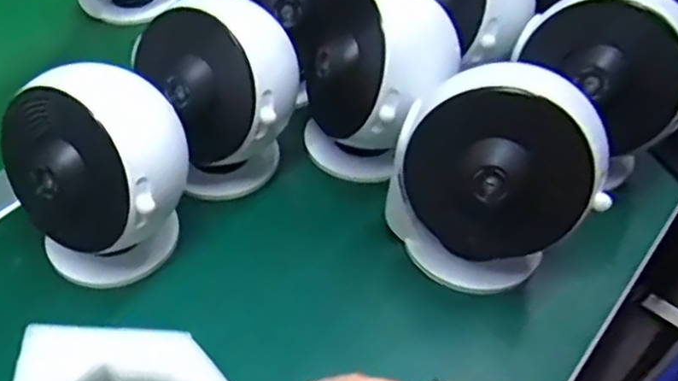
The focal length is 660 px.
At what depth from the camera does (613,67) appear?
424 millimetres

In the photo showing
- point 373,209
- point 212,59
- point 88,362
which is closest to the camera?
point 88,362

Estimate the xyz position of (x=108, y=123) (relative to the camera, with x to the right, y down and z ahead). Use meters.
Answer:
(-0.119, -0.035, 0.332)

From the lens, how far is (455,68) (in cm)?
43.4

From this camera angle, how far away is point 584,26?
431mm

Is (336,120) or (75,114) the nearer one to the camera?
(75,114)

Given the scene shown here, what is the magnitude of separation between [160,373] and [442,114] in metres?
0.20

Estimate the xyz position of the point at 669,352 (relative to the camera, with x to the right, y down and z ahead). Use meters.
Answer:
(0.336, 0.167, 0.720)

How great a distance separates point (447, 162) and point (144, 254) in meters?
0.19

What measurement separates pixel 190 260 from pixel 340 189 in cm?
11.5

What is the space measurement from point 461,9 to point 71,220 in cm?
29.5

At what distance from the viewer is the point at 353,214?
0.45 meters

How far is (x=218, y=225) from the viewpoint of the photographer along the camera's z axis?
0.45m

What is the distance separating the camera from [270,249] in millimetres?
448

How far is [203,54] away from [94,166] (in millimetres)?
102

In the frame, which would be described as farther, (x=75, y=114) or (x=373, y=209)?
(x=373, y=209)

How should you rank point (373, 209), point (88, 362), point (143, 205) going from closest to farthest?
point (88, 362)
point (143, 205)
point (373, 209)

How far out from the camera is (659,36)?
1.348 ft

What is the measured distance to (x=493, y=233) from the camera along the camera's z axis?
377 mm

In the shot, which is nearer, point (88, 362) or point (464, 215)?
point (88, 362)

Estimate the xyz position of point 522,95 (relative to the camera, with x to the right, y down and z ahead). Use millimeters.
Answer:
(91, -48, 351)

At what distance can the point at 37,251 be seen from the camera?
0.41 meters

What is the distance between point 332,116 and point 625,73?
17.8 cm
